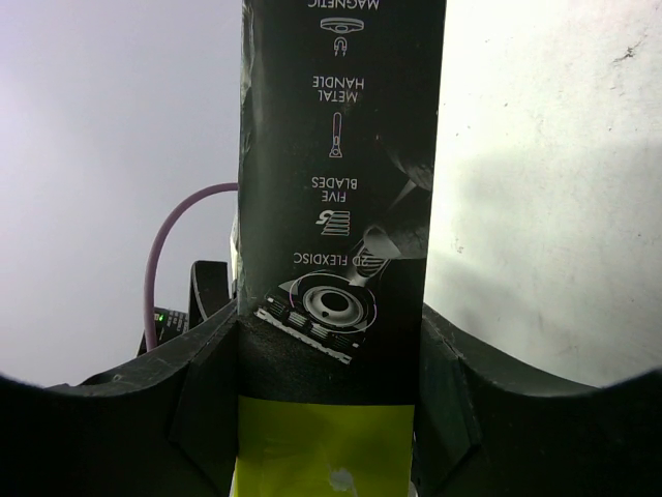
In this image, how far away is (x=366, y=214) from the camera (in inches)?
4.36

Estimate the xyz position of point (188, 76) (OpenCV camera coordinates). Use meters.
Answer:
(-0.204, -0.248, 0.587)

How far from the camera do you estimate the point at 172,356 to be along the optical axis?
8.8 cm

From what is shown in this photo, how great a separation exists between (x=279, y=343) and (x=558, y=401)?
0.260 feet

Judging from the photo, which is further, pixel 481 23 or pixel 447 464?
pixel 481 23

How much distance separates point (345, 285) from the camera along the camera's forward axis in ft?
0.363

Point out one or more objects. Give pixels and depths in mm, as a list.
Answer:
- box (342, 155): 109 mm

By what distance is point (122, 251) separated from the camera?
618 mm

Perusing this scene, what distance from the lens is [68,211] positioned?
58.7 cm

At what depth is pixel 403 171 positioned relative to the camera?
4.34 inches

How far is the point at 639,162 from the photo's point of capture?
22.4 centimetres

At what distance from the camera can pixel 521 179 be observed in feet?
1.023

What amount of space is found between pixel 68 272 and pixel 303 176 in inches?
24.79

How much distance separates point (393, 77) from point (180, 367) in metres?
0.087

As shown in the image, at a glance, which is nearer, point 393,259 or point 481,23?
point 393,259

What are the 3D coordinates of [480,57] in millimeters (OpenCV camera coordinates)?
(148, -185, 394)

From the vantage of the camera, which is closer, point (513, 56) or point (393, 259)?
point (393, 259)

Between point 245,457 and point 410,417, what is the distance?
48 millimetres
